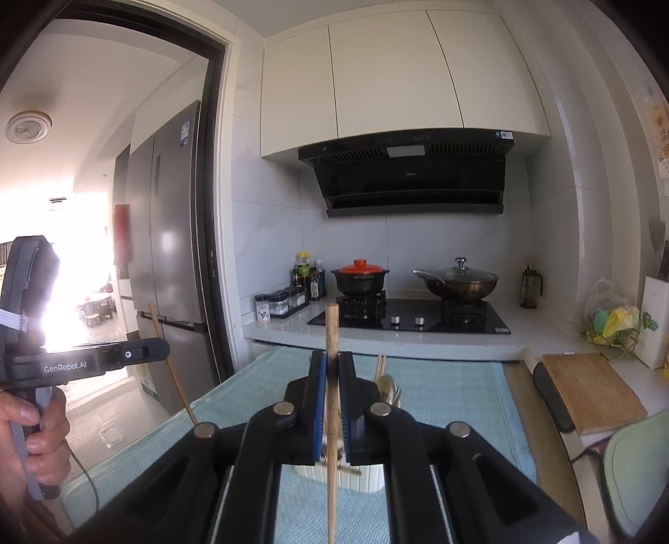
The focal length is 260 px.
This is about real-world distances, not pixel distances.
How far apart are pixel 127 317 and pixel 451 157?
9.738 feet

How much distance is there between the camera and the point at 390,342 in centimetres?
76.9

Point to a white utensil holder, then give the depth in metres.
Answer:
(364, 477), 0.300 metres

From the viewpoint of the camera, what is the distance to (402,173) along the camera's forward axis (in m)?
1.02

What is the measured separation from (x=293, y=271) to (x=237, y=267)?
0.42 m

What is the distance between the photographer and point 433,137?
30.38 inches

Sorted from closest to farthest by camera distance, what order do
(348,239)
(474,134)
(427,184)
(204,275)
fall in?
(474,134)
(204,275)
(427,184)
(348,239)

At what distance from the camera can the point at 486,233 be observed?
1.07 metres

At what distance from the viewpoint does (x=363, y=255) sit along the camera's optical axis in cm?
134.4

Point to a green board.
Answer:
(636, 469)

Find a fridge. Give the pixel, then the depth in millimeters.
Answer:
(167, 251), 1043 millimeters

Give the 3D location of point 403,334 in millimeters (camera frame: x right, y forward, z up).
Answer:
(239, 818, -149)

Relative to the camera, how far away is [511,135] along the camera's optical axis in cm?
64.2

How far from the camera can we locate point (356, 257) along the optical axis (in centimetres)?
136.0

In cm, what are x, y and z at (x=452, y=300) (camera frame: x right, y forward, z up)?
(45.2, 88.2, -4.0)

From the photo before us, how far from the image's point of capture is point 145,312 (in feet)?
4.17

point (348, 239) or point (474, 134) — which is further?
point (348, 239)

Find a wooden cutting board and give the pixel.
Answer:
(590, 389)

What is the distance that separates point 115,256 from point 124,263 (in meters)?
0.09

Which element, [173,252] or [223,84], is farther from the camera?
[173,252]

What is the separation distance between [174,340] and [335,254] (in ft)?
3.24
